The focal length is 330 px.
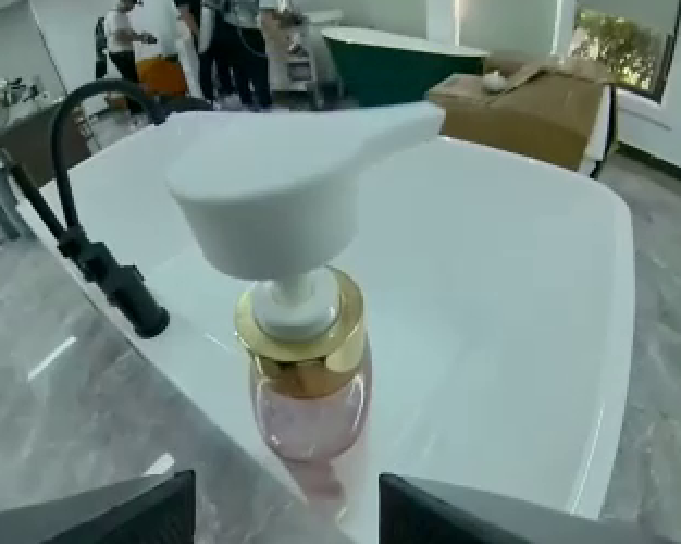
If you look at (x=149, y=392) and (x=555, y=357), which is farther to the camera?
(x=149, y=392)

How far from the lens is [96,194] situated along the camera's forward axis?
0.79 meters

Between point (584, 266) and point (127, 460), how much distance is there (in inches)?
44.10

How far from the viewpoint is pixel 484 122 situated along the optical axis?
137.8 cm

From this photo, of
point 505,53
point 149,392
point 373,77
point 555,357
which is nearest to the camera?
point 555,357

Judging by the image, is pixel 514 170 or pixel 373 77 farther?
pixel 373 77

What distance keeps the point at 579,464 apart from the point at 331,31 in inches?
119.42

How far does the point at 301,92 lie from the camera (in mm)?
3142

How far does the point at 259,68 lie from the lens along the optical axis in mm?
2669

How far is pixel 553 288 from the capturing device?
0.38 metres

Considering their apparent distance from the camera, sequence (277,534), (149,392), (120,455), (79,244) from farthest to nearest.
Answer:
(149,392)
(120,455)
(277,534)
(79,244)

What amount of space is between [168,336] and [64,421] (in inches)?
36.94

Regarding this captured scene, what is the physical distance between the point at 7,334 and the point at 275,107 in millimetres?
2704

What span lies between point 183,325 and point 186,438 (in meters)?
0.62

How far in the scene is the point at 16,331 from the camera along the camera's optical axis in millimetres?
1100

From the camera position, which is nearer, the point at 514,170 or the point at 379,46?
the point at 514,170

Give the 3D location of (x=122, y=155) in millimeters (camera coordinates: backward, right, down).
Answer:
(-950, -712, -416)

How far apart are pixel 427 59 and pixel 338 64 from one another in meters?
0.74

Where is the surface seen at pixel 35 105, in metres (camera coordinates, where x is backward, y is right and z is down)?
(-1.437, -1.796, -1.113)

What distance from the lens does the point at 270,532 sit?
1.978 feet

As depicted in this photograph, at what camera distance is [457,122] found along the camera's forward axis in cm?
144.6

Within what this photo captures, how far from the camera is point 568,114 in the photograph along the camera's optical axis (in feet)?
3.81

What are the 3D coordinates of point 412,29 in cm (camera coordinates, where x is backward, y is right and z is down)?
(-252.6, 64.5, -204.2)
